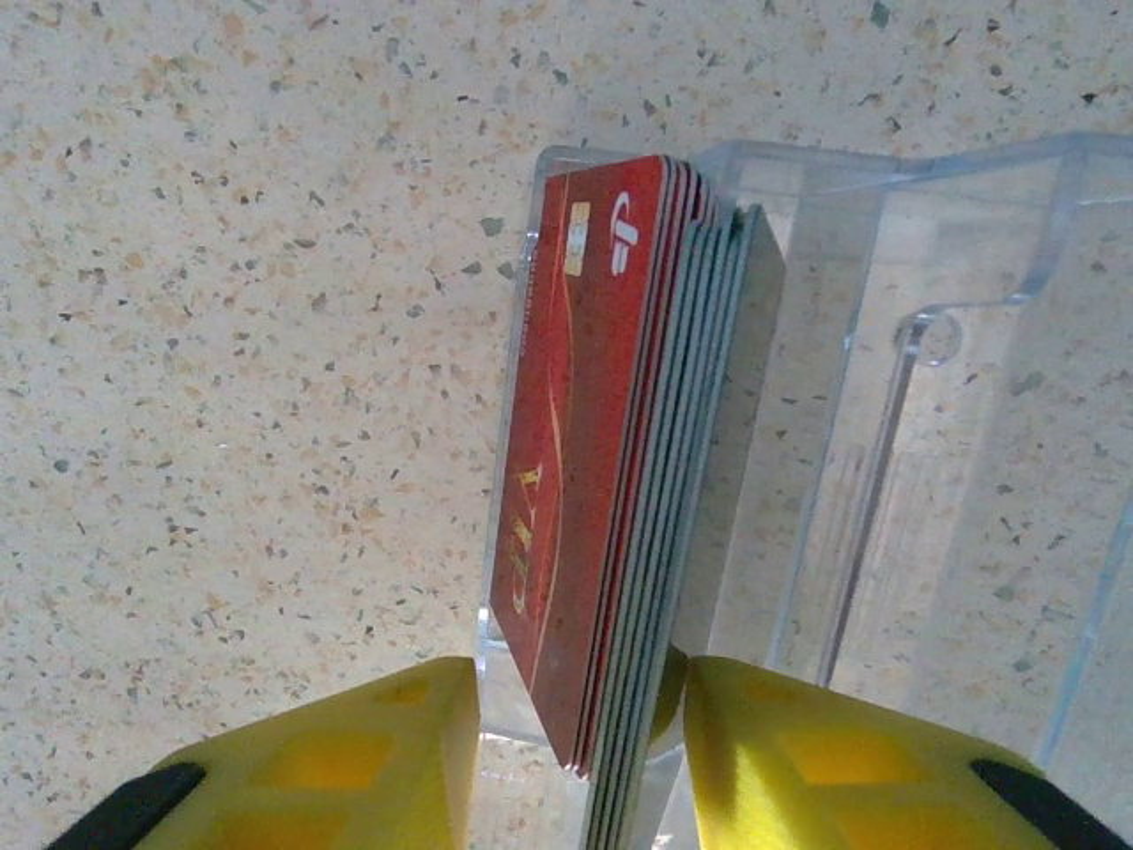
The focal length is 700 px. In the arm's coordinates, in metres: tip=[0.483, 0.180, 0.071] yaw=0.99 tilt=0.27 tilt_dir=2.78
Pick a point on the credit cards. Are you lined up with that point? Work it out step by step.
Credit cards: pixel (602, 461)
Spot straight below the gripper: (579, 689)
Gap right in the image ≈ 0.003 m
Gap up in the image ≈ 0.033 m
Image right, in the arm's axes = (cos(yaw), sin(yaw)) = (cos(0.99), sin(0.99)) = (0.549, 0.836)
Image up, in the arm's axes = (-sin(yaw), cos(yaw)) = (-0.836, 0.549)
Move = gap right × image right + gap up × image up = 0.003 × (0.549, 0.836) + 0.033 × (-0.836, 0.549) = (-0.026, 0.021) m
Goal = tip + move = (0.483, 0.180) + (-0.026, 0.021) = (0.457, 0.201) m
Distance to move = √((-0.026)² + 0.021²) = 0.033 m
Lined up (within 0.02 m)? 0.033 ≥ 0.02, so no
